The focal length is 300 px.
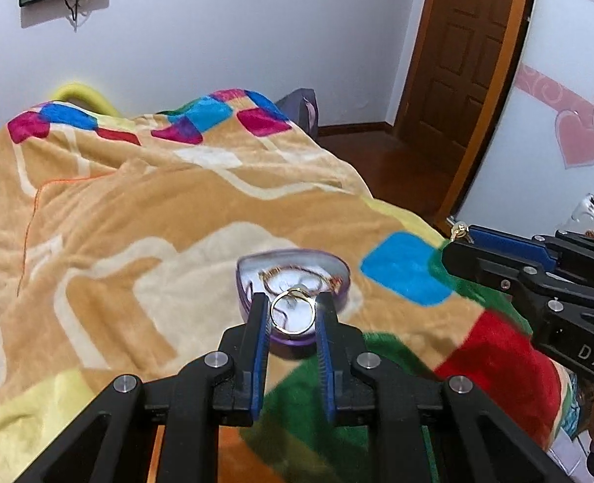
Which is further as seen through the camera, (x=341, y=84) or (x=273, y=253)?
(x=341, y=84)

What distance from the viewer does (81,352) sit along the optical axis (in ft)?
0.609

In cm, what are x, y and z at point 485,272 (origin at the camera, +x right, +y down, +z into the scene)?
(8.9, 1.6, 12.3)

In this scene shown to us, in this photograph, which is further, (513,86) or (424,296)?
(513,86)

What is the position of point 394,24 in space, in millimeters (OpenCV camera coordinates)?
(660, -1431, 1557)

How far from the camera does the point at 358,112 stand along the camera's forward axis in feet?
6.450

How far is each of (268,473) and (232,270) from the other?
7.55 inches

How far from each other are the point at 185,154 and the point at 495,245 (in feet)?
1.920

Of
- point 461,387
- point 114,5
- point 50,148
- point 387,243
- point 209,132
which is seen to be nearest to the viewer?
point 461,387

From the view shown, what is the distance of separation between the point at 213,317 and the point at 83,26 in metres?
1.353

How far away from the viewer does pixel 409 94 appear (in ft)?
6.133

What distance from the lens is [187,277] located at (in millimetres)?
275

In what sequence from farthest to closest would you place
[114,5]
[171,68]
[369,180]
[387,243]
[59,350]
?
[369,180] > [171,68] > [114,5] > [387,243] > [59,350]

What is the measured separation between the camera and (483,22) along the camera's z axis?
115.7 centimetres

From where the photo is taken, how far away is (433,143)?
1847mm

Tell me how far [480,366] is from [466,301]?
0.254 ft

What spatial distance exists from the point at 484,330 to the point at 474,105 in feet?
5.753

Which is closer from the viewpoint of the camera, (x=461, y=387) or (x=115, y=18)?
(x=461, y=387)

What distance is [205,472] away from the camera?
0.150 feet

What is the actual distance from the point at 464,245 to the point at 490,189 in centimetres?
117.6

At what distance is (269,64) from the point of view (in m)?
1.389

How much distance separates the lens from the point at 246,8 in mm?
1106

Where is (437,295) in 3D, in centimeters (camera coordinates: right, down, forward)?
(14.3, 5.7, 28.2)
